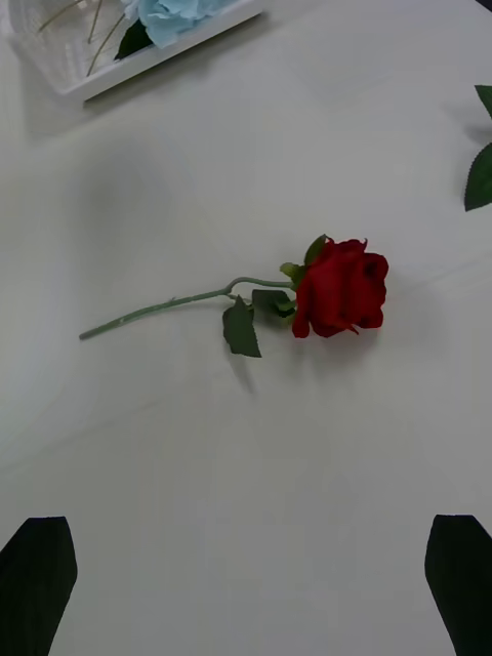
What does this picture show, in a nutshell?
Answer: A red rose lies on a whitish surface between a partly visible white tray and some green leaves, with dark gripper fingers in the lower corners.
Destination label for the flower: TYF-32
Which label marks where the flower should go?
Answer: TYF-32
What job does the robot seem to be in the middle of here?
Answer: It seems to be getting ready to pick up an artificial flower.
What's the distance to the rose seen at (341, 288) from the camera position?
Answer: around 29cm
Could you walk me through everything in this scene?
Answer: A single red rose with a green stem and leaves lies on a pale, smooth surface. At the top left is part of a white tray holding a light blue flower and some thin stems, and green leaves peek in at the right edge. Two dark gripper fingers show at the bottom corners.
